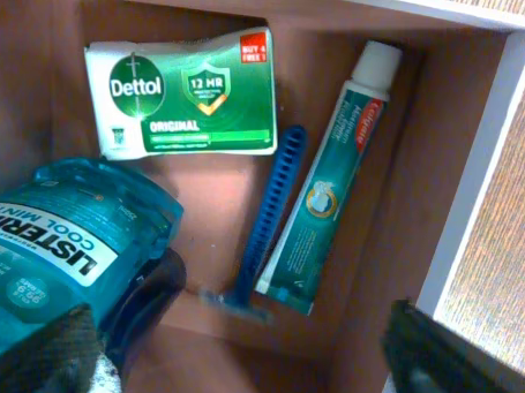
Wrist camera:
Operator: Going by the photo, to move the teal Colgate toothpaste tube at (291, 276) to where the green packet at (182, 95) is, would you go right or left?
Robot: Left.
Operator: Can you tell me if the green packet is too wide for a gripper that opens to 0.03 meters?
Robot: Yes.
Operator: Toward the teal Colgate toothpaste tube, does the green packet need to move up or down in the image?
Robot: Down.
